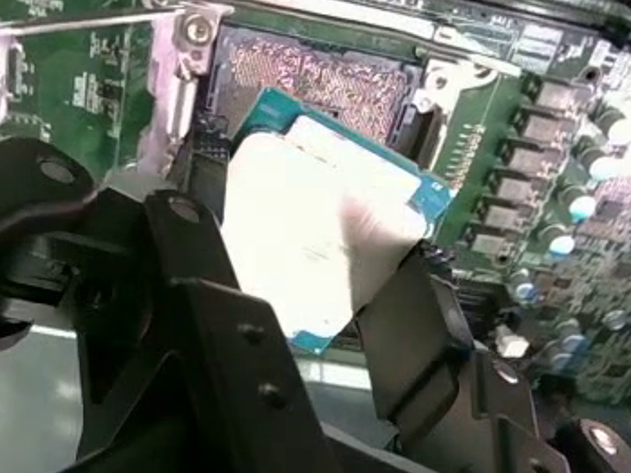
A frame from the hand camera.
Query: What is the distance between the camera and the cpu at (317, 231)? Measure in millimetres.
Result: 148
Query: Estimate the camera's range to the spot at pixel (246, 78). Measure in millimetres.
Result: 207
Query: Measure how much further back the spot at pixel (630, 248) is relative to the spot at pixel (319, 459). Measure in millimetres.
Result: 180
